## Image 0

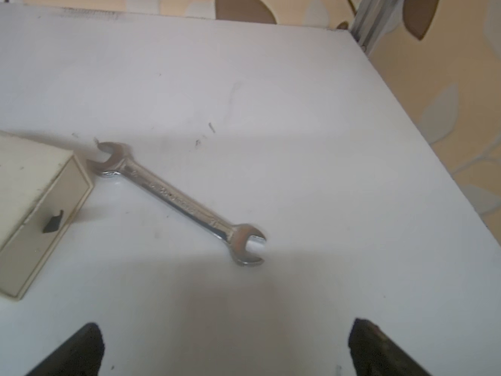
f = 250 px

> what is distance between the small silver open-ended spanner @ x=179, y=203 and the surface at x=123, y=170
Roughly 1.9 inches.
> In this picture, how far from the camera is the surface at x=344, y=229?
Roughly 8.0 inches.
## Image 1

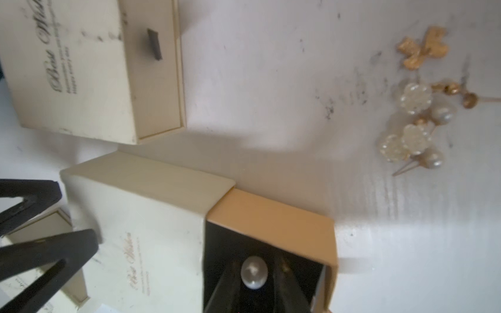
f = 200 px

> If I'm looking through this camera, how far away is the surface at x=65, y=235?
It's 4.1 inches away.
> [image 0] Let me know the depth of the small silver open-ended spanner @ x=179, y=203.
Roughly 7.0 inches from the viewpoint.
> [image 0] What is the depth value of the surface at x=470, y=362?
It's roughly 6.7 inches from the lens.
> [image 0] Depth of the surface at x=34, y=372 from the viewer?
2.4 inches.
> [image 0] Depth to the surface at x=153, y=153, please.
The camera is 7.9 inches from the surface at x=153, y=153.
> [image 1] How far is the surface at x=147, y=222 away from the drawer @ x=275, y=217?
Looks like 2.6 inches.
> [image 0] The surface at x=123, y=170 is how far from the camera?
7.0 inches from the camera.
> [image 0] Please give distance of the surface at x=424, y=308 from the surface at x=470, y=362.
About 1.3 inches apart.
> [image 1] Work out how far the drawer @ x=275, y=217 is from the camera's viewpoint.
Somewhere near 3.9 inches.
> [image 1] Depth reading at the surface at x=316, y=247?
The depth is 3.4 inches.
